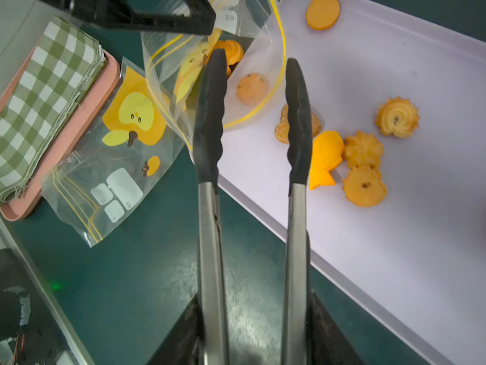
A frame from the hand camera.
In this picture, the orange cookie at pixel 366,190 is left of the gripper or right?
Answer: Right.
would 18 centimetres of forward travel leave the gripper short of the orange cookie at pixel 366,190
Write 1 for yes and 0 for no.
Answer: 0
